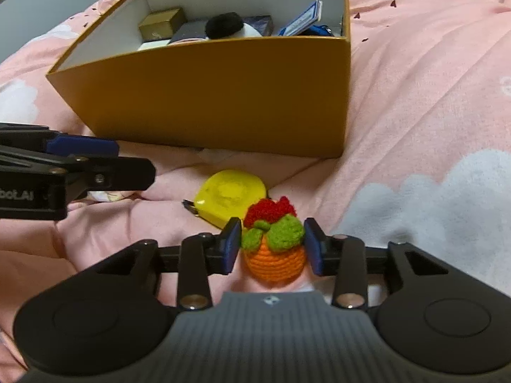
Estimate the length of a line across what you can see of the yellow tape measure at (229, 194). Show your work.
Physical size ≈ 5.1 cm
Edge pixels: (204, 219), (250, 174)
Size in the image = √((250 - 204)² + (219 - 174)²) = 64 px
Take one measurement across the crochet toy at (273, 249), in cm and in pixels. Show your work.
Physical size ≈ 4.8 cm
Edge pixels: (270, 199), (275, 282)
Size in the image = √((275 - 270)² + (282 - 199)²) = 83 px
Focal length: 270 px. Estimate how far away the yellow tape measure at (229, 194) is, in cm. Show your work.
Distance from the camera = focal length · physical size / size in the image = 270 · 5.1 / 64 = 21.5 cm
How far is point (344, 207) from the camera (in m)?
0.145
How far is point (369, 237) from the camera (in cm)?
11.8
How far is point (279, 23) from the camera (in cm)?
33.6
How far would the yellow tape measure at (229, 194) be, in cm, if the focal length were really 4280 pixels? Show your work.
Distance from the camera = focal length · physical size / size in the image = 4280 · 5.1 / 64 = 341.1 cm
